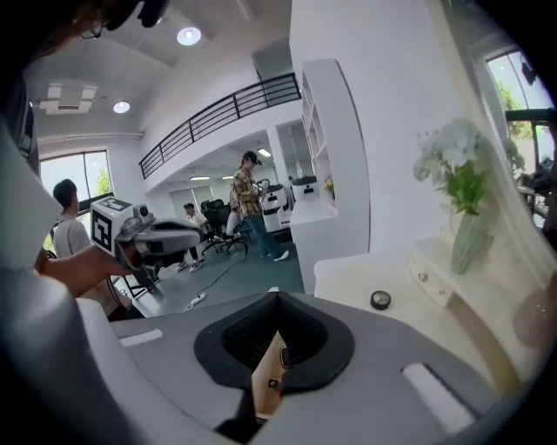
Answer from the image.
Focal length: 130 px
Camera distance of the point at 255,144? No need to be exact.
365 centimeters.

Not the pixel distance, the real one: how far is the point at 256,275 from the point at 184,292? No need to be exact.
121 centimeters.

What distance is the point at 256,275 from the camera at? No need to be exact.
178 centimeters.

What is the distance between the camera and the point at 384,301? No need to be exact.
24 centimeters.

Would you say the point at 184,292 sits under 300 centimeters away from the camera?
Yes.

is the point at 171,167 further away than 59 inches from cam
Yes.

